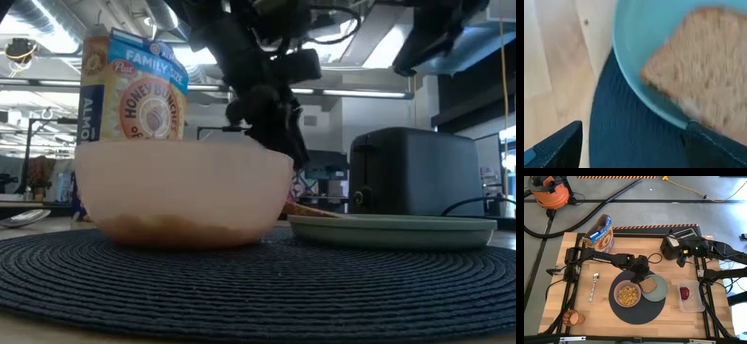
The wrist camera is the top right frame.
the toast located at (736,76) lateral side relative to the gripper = Right
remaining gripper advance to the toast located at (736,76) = 0.049 metres
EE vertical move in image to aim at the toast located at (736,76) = Up
